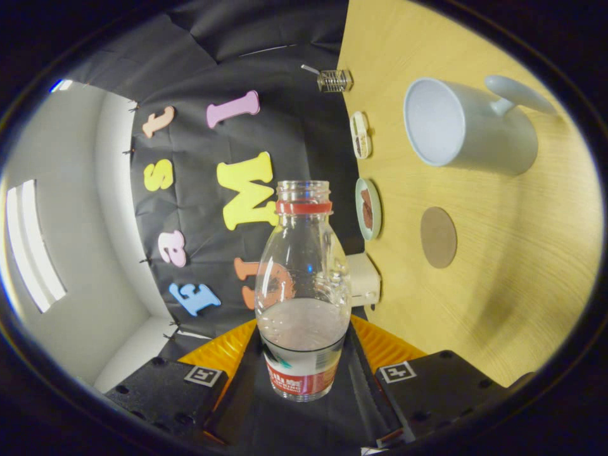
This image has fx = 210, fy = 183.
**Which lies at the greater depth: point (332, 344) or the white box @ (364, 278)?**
the white box @ (364, 278)

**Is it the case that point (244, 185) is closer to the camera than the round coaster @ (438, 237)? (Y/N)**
N

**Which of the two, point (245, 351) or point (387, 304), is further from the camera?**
point (387, 304)

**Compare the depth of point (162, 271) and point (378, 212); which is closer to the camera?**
point (378, 212)

